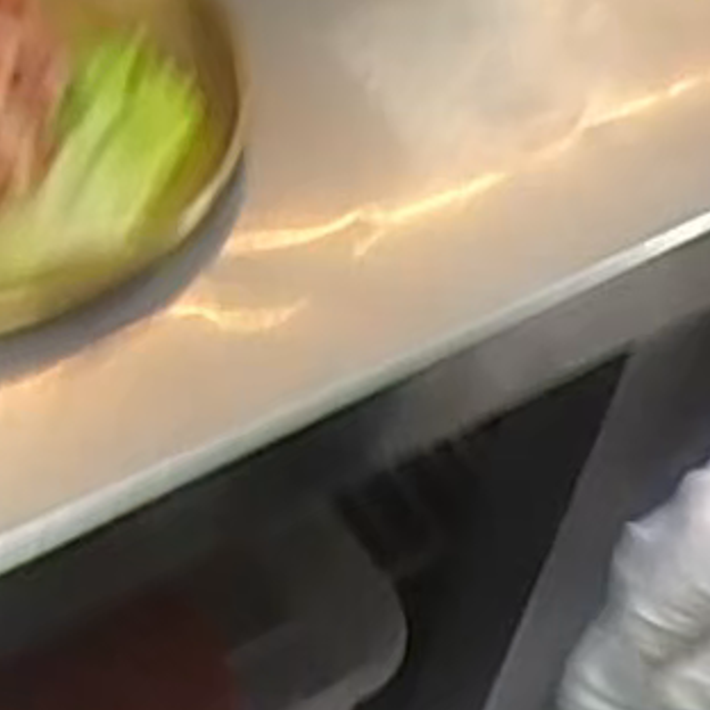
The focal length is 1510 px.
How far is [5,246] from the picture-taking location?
361 millimetres

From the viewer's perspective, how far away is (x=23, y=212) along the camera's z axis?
36.9 cm

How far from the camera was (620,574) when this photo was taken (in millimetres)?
450

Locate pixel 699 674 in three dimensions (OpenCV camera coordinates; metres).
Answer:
(0.096, 0.089, 0.421)

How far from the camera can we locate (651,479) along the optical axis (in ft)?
2.108

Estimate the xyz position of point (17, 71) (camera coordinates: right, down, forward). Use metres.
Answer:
(-0.086, -0.072, 0.387)

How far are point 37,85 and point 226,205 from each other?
5.8 centimetres

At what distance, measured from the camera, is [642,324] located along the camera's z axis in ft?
1.416

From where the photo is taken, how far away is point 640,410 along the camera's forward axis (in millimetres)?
602

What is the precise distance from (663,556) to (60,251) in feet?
0.604

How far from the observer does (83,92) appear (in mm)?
400

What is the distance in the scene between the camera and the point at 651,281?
420 mm

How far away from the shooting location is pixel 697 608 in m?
0.410

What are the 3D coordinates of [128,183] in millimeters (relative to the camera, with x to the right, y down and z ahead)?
(-58, -44, 388)
